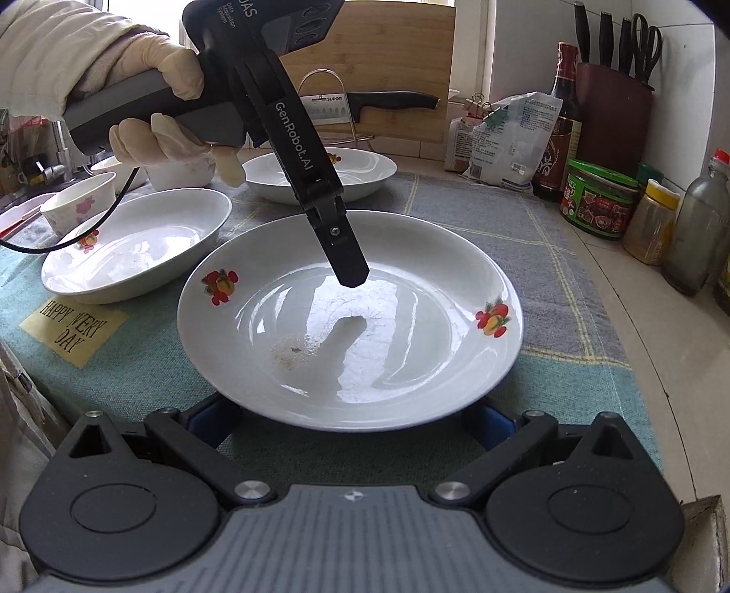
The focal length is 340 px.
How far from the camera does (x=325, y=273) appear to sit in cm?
22.3

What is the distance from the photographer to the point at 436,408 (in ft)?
0.406

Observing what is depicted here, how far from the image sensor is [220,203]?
27.1cm

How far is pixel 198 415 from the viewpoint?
0.100 metres

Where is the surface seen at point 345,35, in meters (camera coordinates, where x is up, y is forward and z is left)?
(0.432, 0.397, 0.012)

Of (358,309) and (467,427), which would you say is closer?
(467,427)

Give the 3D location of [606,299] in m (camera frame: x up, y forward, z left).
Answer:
(0.012, 0.225, -0.210)

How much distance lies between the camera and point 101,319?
19.1 cm

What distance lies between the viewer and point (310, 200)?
14.0 centimetres

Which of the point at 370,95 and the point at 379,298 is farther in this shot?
the point at 370,95

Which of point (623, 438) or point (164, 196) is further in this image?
point (164, 196)

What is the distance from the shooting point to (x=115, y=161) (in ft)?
1.388

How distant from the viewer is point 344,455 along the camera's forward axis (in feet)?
0.432

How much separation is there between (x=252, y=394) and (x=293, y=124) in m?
0.112

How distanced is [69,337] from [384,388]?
214 mm

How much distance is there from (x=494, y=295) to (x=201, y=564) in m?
0.180

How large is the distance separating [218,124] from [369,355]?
0.153m
